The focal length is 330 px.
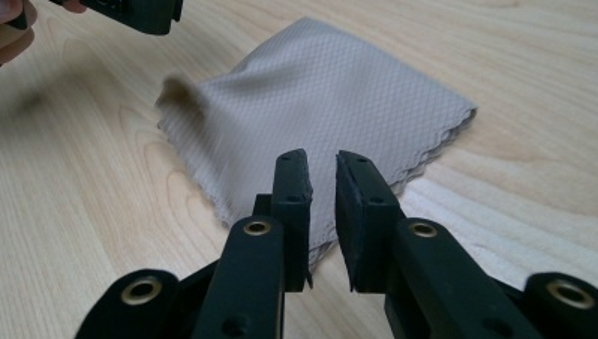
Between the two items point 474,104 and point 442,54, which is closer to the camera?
point 474,104

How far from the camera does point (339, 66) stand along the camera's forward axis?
0.183 metres

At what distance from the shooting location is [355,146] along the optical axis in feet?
0.527

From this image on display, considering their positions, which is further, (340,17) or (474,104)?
(340,17)

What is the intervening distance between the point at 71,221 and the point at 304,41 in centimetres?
16.4

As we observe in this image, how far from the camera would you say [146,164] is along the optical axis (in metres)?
0.182

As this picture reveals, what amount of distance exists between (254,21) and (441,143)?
167 millimetres

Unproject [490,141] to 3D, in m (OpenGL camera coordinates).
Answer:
(0.089, 0.013, -0.152)

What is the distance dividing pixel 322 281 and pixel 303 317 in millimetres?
15

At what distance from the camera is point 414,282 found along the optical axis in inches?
2.36

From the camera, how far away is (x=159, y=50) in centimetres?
24.4

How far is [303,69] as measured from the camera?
0.613ft

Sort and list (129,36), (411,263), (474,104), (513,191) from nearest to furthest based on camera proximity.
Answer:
(411,263) → (513,191) → (474,104) → (129,36)

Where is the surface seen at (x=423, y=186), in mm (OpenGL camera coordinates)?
(55, -8, -145)

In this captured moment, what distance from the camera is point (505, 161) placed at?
14.5 cm

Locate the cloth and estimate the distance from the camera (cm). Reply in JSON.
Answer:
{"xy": [330, 101], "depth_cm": 17.6}

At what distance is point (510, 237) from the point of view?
12.7 cm

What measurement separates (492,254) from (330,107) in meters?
0.100
